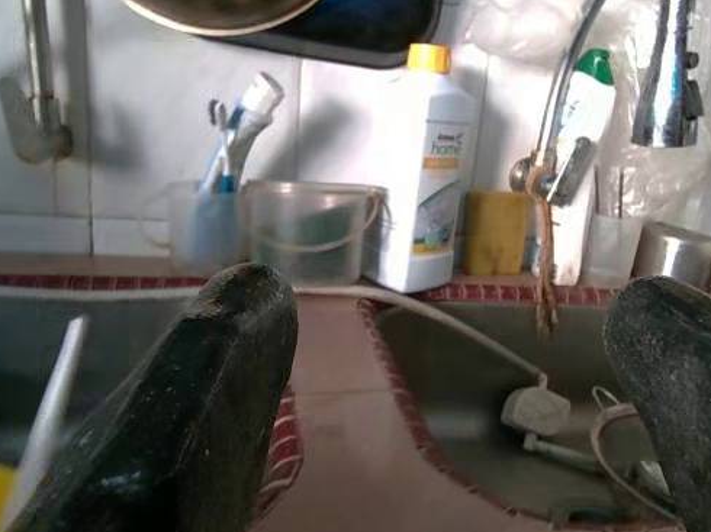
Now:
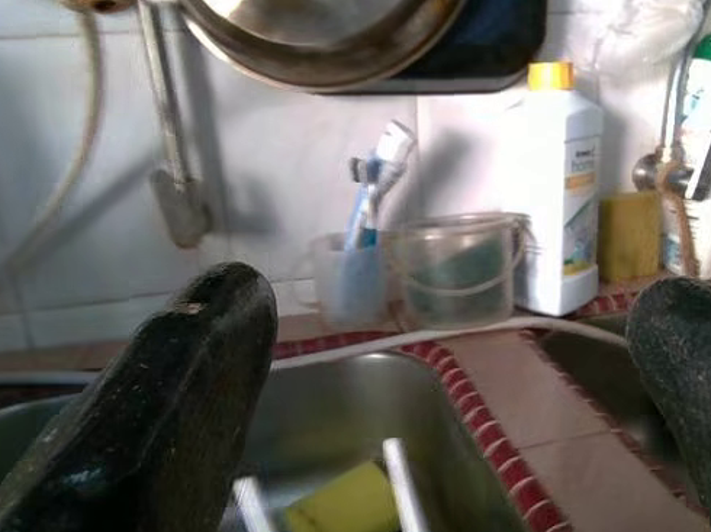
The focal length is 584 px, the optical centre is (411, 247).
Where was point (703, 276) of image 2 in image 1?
[558, 280]
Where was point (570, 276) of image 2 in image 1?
[420, 255]
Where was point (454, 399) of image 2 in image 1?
hidden
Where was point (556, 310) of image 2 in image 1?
[402, 287]
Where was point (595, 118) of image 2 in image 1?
[464, 105]
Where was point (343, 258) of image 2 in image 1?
[195, 201]
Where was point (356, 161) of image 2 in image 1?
[214, 103]
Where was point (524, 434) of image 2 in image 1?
[308, 382]
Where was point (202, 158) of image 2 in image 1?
[70, 79]
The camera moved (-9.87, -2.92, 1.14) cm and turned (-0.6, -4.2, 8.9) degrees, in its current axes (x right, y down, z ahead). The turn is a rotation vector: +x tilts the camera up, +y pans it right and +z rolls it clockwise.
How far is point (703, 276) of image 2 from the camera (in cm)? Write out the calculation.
In image 1: (558, 280)
Lens distortion: small
With the camera's turn undone = (558, 280) rotated by (0.6, 4.2, -8.9) degrees = (607, 248)
Shift in x = 607 − 703 = -96 px
Pixels from centre = 607 − 411 = 196 px
Depth = (focal length × move right − pixels from centre × move ahead) ÷ shift = (584 × (-9.87) − 196 × 1.14) ÷ (-96) = (-5764.08 − 223.44) ÷ (-96) = -5987.52 ÷ (-96) = 62.4 cm
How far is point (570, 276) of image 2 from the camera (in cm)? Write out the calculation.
In image 1: (420, 255)
Lens distortion: small
With the camera's turn undone = (420, 255) rotated by (0.6, 4.2, -8.9) degrees = (463, 244)
Shift in x = 463 − 570 = -107 px
Pixels from centre = 463 − 411 = 52 px
Depth = (focal length × move right − pixels from centre × move ahead) ÷ shift = (584 × (-9.87) − 52 × 1.14) ÷ (-107) = (-5764.08 − 59.28) ÷ (-107) = -5823.36 ÷ (-107) = 54.4 cm
